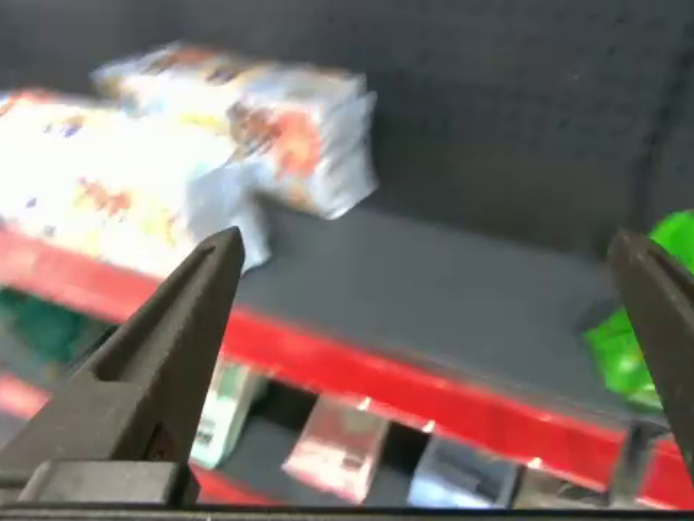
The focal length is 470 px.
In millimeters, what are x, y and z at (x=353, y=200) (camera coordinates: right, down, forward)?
(6, -53, 423)

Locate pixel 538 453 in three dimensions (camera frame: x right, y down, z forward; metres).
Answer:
(0.114, 0.115, 0.277)

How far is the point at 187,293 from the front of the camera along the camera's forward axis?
105mm

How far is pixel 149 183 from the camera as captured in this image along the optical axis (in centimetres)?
30.1

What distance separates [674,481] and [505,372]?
0.342 feet

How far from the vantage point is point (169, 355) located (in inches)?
3.54

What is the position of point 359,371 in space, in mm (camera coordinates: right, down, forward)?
(8, 73, 319)

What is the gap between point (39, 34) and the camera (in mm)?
756

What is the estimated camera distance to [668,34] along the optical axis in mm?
389

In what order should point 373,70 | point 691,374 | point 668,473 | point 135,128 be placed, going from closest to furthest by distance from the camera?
point 691,374
point 668,473
point 135,128
point 373,70

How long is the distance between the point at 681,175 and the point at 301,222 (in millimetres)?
366

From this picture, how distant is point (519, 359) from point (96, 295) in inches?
13.20

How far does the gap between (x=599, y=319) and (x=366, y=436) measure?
422mm

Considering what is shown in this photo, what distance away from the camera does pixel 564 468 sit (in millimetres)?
273

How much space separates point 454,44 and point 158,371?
1.567ft

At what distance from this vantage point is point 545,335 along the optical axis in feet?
1.02

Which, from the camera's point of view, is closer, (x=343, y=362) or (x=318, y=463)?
(x=343, y=362)

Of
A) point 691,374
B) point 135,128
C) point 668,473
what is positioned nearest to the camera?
point 691,374

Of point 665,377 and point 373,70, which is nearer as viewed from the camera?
point 665,377

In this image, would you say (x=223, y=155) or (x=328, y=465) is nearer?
(x=223, y=155)

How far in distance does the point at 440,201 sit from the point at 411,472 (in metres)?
0.41

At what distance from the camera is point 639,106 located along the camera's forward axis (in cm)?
42.7

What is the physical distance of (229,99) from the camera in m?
0.38
